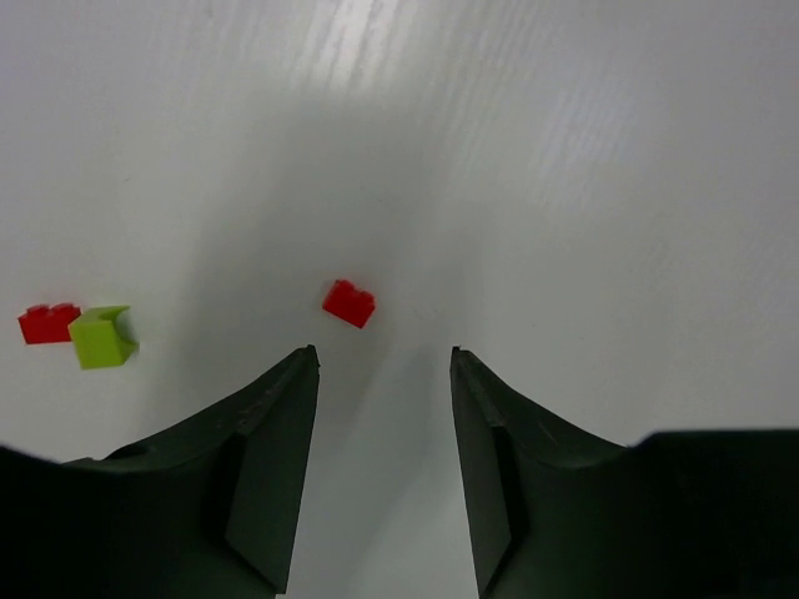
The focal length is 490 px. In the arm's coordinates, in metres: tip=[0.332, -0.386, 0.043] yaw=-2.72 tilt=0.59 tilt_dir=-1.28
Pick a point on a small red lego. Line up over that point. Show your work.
Small red lego: pixel (347, 302)
Spot straight below the gripper: (377, 326)
Gap right in the picture ~ -0.010 m
Gap up in the picture ~ 0.011 m
Picture right, in the arm's axes = (cos(yaw), sin(yaw)) = (cos(-2.72), sin(-2.72)) = (-0.912, -0.409)
Picture up, in the arm's axes = (-sin(yaw), cos(yaw)) = (0.409, -0.912)
Move = gap right * picture right + gap up * picture up = -0.010 * (-0.912, -0.409) + 0.011 * (0.409, -0.912) = (0.014, -0.006) m
Target = tip + move = (0.332, -0.386) + (0.014, -0.006) = (0.346, -0.392) m
Length of the move = sqrt(0.014**2 + (-0.006)**2) = 0.015 m
Lined up before moving (within 0.02 m)? 0.015 < 0.02, so yes
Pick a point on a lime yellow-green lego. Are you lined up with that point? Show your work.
Lime yellow-green lego: pixel (101, 348)
Spot straight below the gripper: (377, 326)
Gap right in the picture ~ -0.089 m
Gap up in the picture ~ 0.002 m
Picture right, in the arm's axes = (cos(yaw), sin(yaw)) = (cos(-2.72), sin(-2.72)) = (-0.912, -0.409)
Picture up, in the arm's axes = (-sin(yaw), cos(yaw)) = (0.409, -0.912)
Move = gap right * picture right + gap up * picture up = -0.089 * (-0.912, -0.409) + 0.002 * (0.409, -0.912) = (0.082, 0.035) m
Target = tip + move = (0.332, -0.386) + (0.082, 0.035) = (0.414, -0.351) m
Length of the move = sqrt(0.082**2 + 0.035**2) = 0.089 m
Lined up (within 0.02 m)? 0.089 >= 0.02, so no
